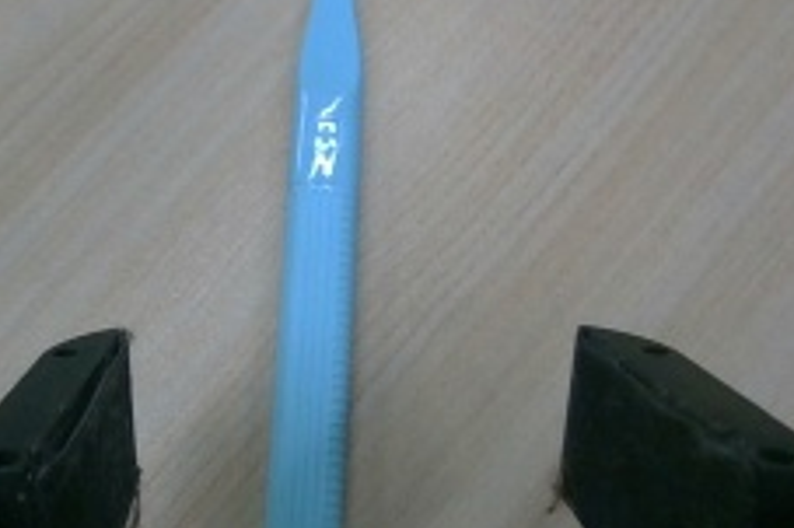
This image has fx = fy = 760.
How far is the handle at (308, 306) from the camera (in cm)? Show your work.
True size ≈ 1.2 cm
Opposite edges: (280, 305), (350, 309)
Apparent size = √((350 − 280)² + (309 − 305)²) = 70 px
Depth = focal length × true size / apparent size = 760 × 1.2 / 70 = 13.0 cm
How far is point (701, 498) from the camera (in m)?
0.07
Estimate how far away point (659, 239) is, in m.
0.14
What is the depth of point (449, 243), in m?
0.14
